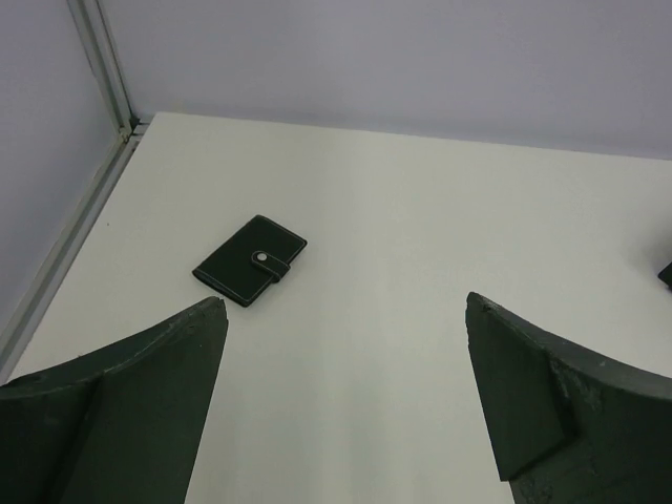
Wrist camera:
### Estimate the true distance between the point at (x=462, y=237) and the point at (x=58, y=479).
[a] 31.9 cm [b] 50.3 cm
b

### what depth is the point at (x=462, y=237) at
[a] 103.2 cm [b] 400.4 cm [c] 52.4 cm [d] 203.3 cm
c

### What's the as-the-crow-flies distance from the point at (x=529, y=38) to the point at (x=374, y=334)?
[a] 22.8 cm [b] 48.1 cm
b

